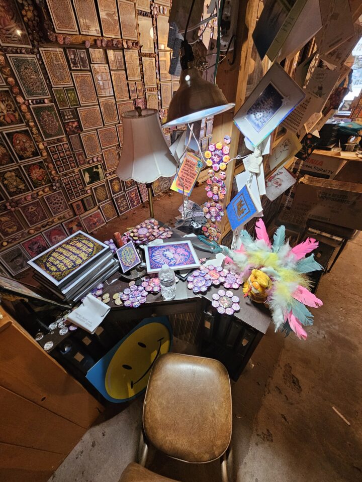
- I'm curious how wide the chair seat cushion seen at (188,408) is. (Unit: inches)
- approximately 15.8 in
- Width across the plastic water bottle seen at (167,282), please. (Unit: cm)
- approximately 6.3 cm
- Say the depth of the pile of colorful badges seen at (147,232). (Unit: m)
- approximately 1.269 m
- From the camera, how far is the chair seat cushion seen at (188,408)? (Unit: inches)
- approximately 35.4 in
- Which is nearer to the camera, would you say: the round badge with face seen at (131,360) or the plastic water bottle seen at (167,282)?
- the plastic water bottle
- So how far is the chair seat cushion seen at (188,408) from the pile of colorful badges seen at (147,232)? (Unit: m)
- approximately 0.784 m
